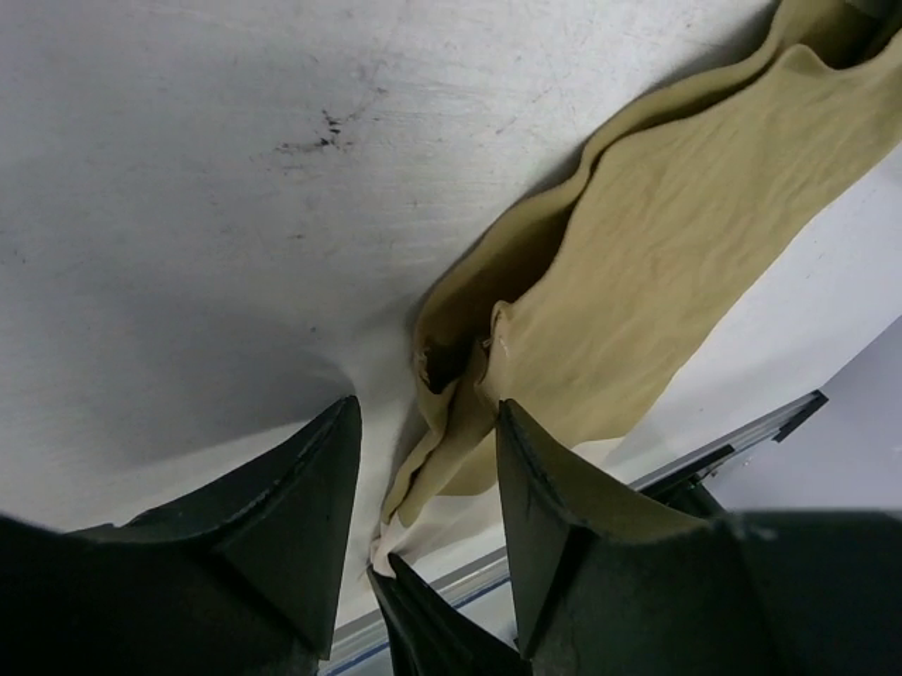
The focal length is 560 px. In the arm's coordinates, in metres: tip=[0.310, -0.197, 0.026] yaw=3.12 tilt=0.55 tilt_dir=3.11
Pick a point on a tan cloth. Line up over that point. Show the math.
Tan cloth: pixel (571, 316)
Spot straight below the gripper: (413, 383)
Gap right in the picture: about 0.054 m
Gap up in the picture: about -0.001 m
Picture right, in the arm's axes = (cos(yaw), sin(yaw)) = (cos(3.12), sin(3.12)) = (-1.000, 0.022)
Picture up, in the arm's axes = (-sin(yaw), cos(yaw)) = (-0.022, -1.000)
Move = gap right * picture right + gap up * picture up = 0.054 * (-1.000, 0.022) + (-0.001) * (-0.022, -1.000) = (-0.054, 0.002) m
Goal = tip + move = (0.310, -0.197) + (-0.054, 0.002) = (0.256, -0.195) m
Distance to move = sqrt((-0.054)^2 + 0.002^2) = 0.054 m
Lined up before moving (within 0.02 m)? 0.054 >= 0.02, so no
